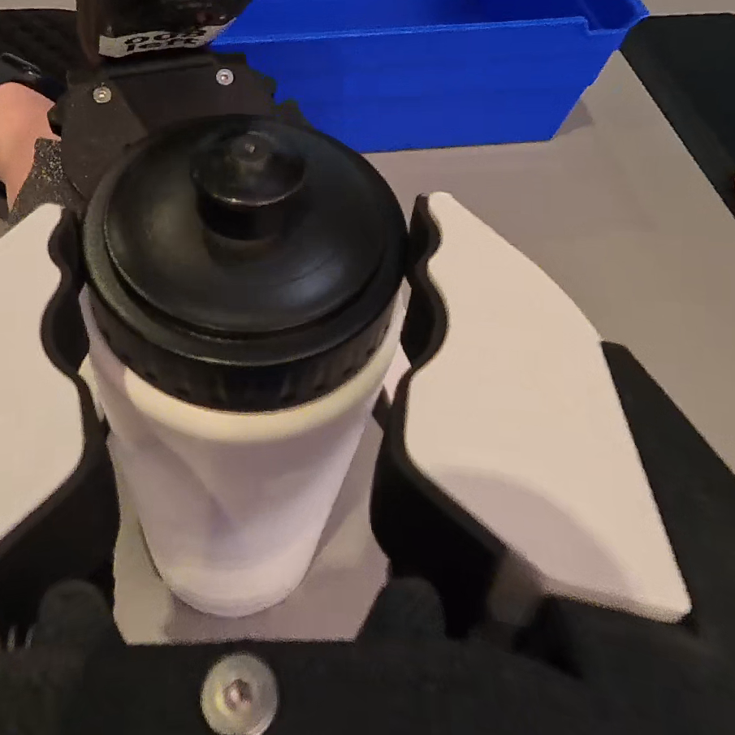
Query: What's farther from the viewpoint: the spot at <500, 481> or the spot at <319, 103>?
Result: the spot at <319, 103>
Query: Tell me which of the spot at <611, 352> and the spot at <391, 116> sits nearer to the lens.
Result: the spot at <611, 352>
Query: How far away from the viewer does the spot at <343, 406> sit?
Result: 13.6 cm
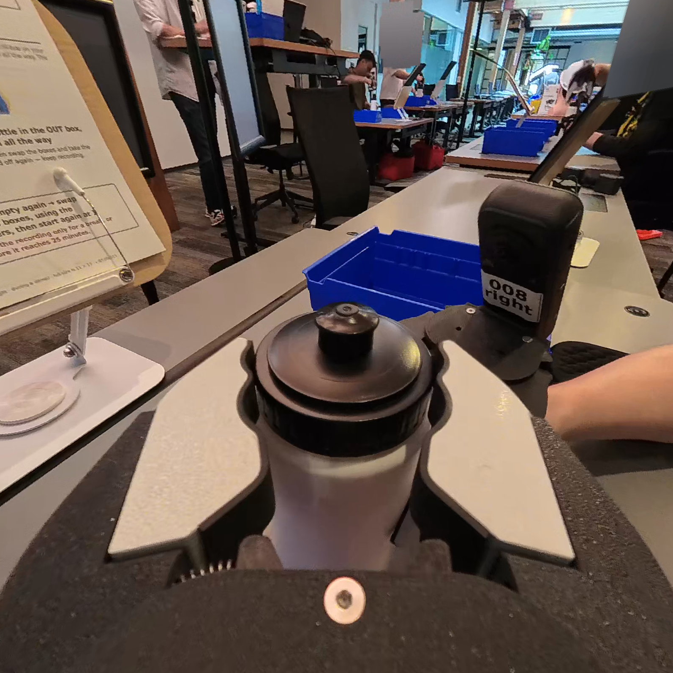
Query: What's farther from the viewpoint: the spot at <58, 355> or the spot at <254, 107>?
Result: the spot at <254, 107>
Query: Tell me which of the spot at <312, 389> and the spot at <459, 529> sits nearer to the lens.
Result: the spot at <459, 529>
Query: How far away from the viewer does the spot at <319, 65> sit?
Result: 250.2 cm
